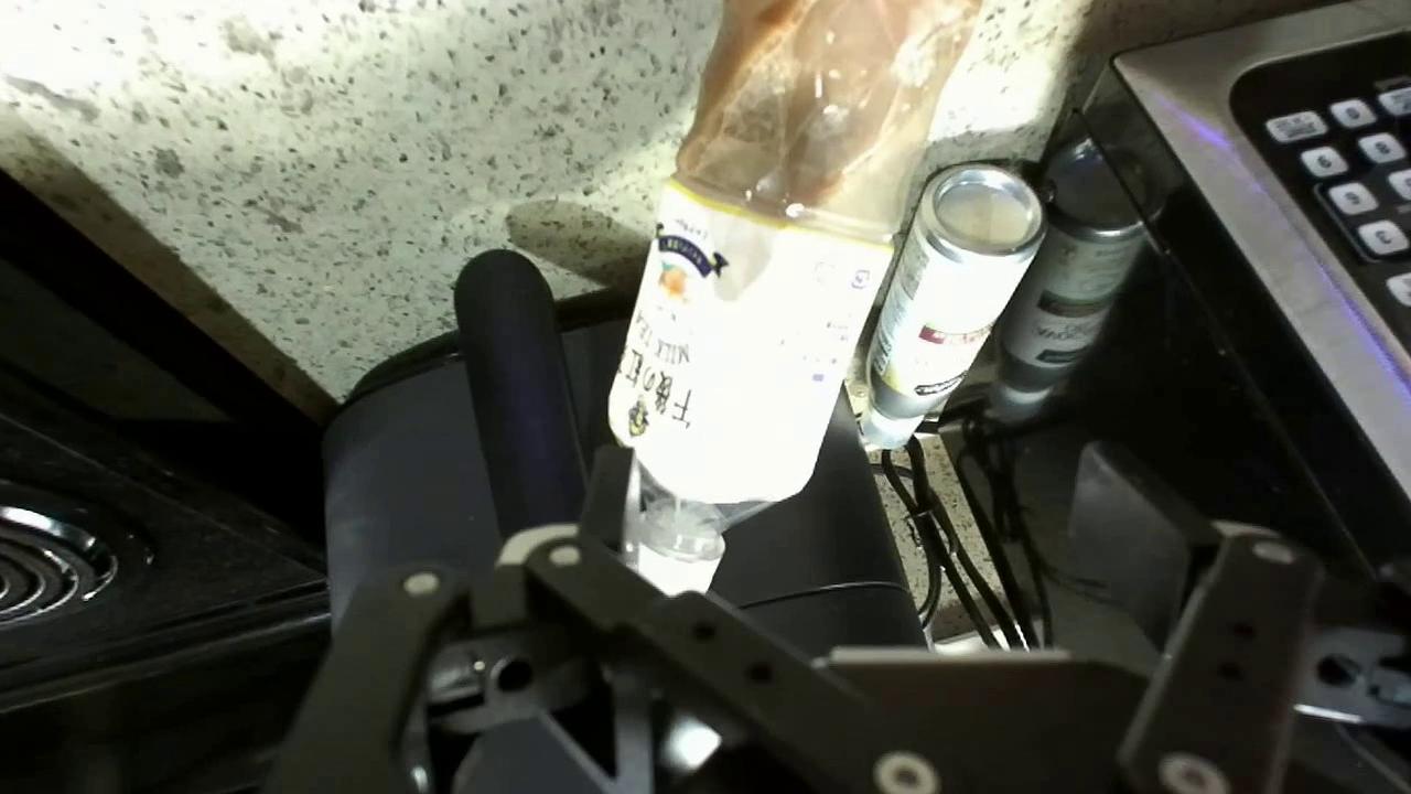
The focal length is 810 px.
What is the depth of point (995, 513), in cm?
54.7
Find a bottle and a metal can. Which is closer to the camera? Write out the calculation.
Bottle: at (830, 67), depth ≈ 20.8 cm
Metal can: at (977, 227), depth ≈ 33.6 cm
Compare the depths: 20.8 < 33.6
Closer to the camera: bottle
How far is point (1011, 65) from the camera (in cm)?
30.5
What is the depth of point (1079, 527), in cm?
16.2
